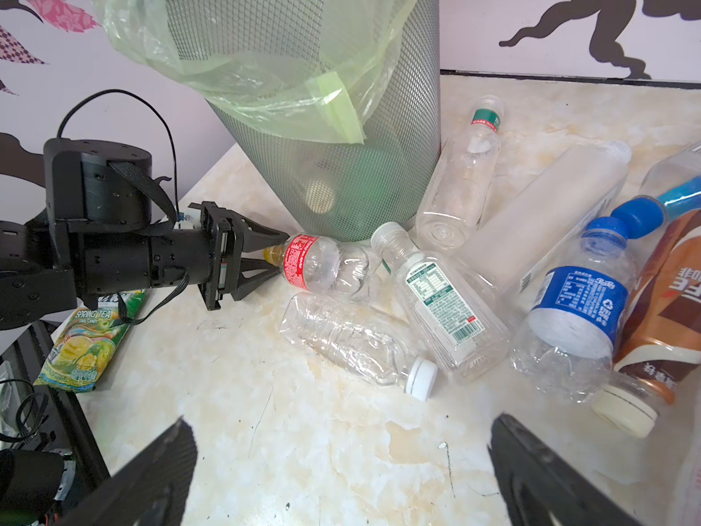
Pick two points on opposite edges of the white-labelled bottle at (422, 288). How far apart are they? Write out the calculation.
Real size ≈ 16.5 cm
Edges: (374, 233), (492, 367)
Size in pixels = √((492 - 374)² + (367 - 233)²) = 179 px
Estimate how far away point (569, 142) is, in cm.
37.1
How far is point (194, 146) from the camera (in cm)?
64.6
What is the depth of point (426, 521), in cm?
23.4
